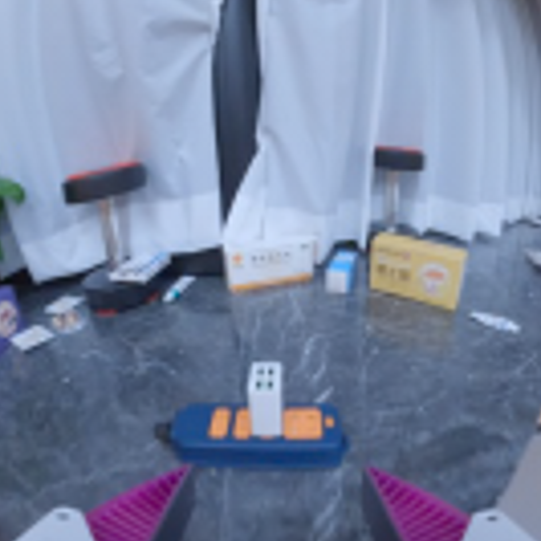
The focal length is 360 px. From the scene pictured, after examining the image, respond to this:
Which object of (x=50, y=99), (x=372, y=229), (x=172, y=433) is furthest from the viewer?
(x=372, y=229)

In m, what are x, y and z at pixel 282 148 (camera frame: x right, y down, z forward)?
(0.022, -0.243, 0.676)

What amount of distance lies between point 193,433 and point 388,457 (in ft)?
0.634

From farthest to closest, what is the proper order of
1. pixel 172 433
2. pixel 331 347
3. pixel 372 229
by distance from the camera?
pixel 372 229 > pixel 331 347 > pixel 172 433

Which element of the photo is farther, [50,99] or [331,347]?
[50,99]

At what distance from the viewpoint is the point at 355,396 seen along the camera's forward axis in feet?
1.279

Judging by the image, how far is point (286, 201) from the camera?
720mm

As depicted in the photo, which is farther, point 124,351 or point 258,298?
point 258,298

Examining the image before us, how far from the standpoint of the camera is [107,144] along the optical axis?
0.628 metres

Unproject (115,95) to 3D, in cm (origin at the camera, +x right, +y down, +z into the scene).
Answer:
(-28.3, -33.9, 55.6)

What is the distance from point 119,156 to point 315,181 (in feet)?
1.287

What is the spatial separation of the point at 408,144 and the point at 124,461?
0.915 m

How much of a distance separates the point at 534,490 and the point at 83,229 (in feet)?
5.903

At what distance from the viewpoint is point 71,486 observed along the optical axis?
0.871 ft

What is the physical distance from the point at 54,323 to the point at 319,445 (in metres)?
0.564

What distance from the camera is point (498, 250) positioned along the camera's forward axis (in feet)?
3.063

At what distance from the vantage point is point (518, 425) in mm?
313

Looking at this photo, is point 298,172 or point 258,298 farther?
point 298,172

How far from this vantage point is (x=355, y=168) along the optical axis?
30.76 inches

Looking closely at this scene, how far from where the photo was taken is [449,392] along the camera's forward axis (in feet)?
1.253

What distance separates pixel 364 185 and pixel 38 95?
0.748 m

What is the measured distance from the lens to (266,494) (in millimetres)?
268

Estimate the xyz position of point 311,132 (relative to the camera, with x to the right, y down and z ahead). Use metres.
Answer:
(0.076, -0.275, 0.659)
